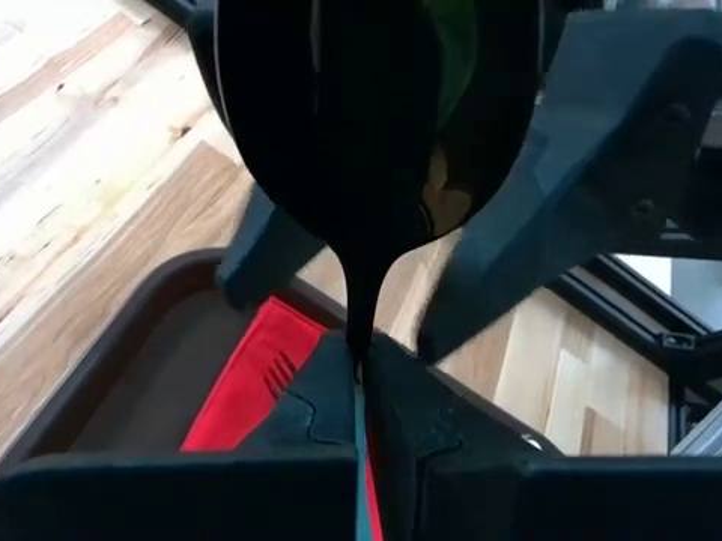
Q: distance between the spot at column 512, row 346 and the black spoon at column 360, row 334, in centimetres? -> Straight-line distance, the spot at column 512, row 346 to the black spoon at column 360, row 334: 34 centimetres.
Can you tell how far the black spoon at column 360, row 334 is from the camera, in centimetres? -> Seen from the camera, the black spoon at column 360, row 334 lies at a depth of 10 centimetres.
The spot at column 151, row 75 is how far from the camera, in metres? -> The estimated depth of the spot at column 151, row 75 from the camera is 0.37 metres.
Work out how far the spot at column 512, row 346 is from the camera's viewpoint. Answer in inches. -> In camera coordinates, the spot at column 512, row 346 has a depth of 16 inches.
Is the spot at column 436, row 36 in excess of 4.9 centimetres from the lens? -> yes
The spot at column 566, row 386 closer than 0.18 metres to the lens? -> no
